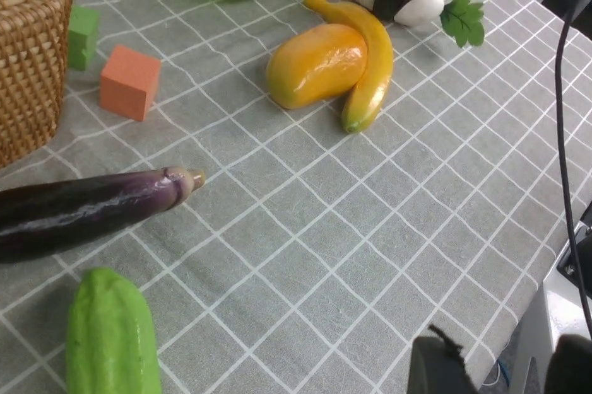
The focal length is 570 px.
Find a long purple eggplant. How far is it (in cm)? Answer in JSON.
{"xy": [36, 219], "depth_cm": 33.0}
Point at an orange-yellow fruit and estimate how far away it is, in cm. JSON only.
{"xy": [316, 67], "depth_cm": 47.8}
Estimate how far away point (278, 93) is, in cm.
48.3
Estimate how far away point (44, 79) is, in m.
0.35
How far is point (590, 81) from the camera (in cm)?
75.4
